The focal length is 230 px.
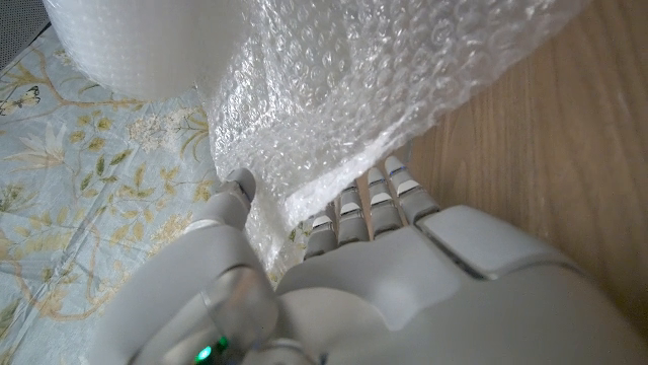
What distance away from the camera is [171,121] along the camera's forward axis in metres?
0.52

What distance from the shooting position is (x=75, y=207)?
0.44 meters

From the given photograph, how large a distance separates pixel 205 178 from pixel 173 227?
105 millimetres

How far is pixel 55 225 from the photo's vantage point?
0.42 metres

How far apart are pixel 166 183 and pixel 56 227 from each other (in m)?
0.19

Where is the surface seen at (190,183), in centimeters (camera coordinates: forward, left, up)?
(47.1, 26.8, 1.0)

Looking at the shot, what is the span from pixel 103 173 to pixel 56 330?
10.23 inches

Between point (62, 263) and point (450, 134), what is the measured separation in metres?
0.63

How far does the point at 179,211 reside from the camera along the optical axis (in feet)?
1.47

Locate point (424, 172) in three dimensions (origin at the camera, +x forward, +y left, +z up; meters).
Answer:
(0.246, -0.116, 0.015)

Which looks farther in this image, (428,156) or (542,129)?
(428,156)

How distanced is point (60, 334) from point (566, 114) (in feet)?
2.10

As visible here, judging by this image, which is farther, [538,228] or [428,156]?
[428,156]

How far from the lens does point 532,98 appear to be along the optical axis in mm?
143

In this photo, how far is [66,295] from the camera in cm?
38.2

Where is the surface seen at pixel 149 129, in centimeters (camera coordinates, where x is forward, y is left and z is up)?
(51.3, 38.6, 12.3)

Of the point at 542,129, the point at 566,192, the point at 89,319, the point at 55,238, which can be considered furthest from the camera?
the point at 55,238

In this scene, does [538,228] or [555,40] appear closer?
[538,228]

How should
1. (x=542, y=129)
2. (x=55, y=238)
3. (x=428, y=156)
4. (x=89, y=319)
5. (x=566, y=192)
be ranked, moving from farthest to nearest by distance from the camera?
(x=55, y=238) > (x=89, y=319) > (x=428, y=156) > (x=542, y=129) > (x=566, y=192)

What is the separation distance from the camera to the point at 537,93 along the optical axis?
14.1 centimetres

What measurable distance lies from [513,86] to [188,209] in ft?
1.65

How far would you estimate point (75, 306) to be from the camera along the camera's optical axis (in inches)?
14.77

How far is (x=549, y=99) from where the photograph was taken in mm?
132
